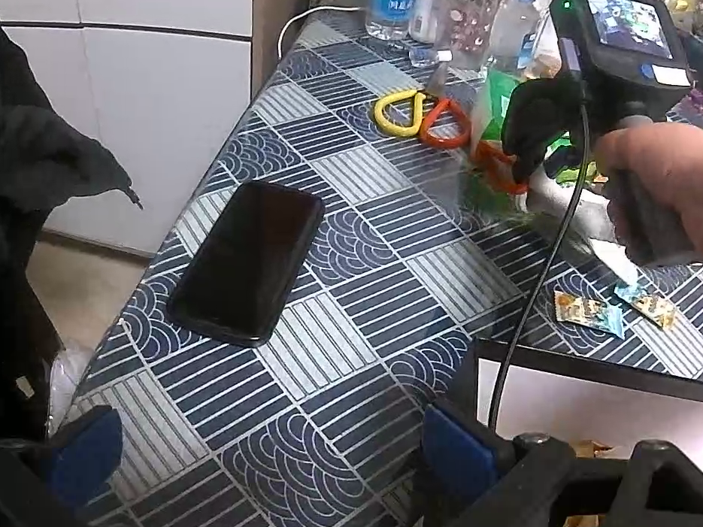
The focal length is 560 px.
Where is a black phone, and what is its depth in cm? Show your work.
Position in the image: (232, 289)
Endpoints: (203, 242), (294, 280)
Apparent size = sqrt((294 - 203)^2 + (280 - 242)^2) = 99 px
True size: about 7.7 cm
Distance from the camera = focal length * true size / apparent size = 560 * 7.7 / 99 = 43.6 cm
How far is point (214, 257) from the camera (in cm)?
42.4
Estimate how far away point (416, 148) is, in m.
0.55
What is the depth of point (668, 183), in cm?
22.4
